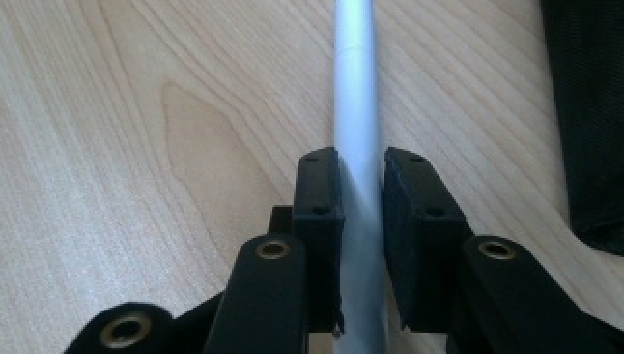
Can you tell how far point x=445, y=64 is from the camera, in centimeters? It's 14.2 centimeters away.
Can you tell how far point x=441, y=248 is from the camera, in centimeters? It's 7.6 centimeters away.
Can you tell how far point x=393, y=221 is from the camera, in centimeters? It's 9.1 centimeters away.
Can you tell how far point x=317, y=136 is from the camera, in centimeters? It's 12.5 centimeters away.
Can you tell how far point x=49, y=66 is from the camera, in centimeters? It's 14.1 centimeters away.
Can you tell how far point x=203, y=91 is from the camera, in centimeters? It's 13.7 centimeters away.
